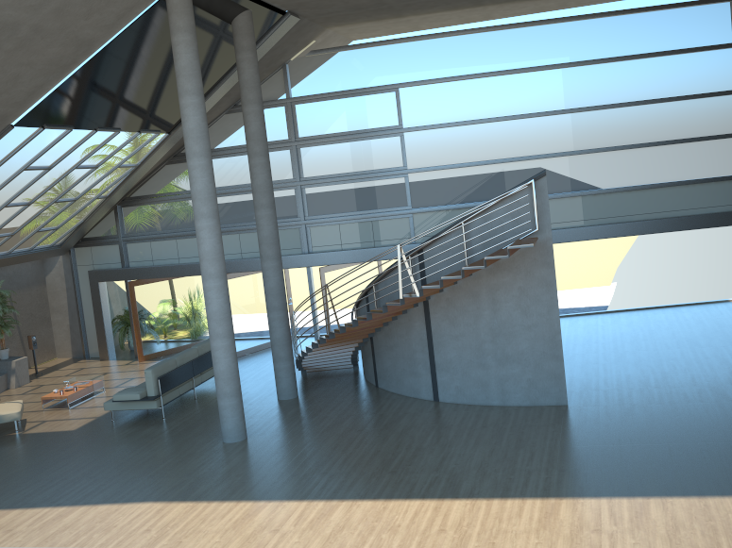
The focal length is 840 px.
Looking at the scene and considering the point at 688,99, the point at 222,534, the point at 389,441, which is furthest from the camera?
the point at 688,99

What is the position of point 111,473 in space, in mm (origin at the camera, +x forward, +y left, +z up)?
(12191, 3634, -2862)

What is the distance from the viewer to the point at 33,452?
45.2ft

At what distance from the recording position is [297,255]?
61.5 ft

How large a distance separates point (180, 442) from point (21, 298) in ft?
32.4

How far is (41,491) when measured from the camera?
11777mm

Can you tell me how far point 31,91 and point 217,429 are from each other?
6.02 meters

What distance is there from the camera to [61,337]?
22141mm

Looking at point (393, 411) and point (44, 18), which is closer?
point (44, 18)

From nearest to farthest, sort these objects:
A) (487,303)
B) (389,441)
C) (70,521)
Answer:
(70,521), (389,441), (487,303)

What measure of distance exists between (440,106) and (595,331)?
5892mm

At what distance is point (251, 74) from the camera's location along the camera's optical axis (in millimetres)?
14578

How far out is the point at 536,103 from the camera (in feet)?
58.0

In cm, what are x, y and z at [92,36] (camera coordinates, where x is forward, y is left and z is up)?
(1218, 399, 347)

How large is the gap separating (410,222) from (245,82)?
17.5 ft

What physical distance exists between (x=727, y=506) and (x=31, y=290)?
58.5 feet

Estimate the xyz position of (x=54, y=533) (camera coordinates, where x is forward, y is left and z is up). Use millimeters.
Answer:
(10208, 3718, -3097)

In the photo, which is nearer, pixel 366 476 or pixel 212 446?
pixel 366 476

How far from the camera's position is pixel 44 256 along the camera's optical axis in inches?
810

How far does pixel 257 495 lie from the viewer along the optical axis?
1065 centimetres

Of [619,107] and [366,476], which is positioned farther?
[619,107]

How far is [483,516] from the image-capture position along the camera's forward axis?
9.21 m

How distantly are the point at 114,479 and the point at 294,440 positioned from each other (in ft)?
8.50
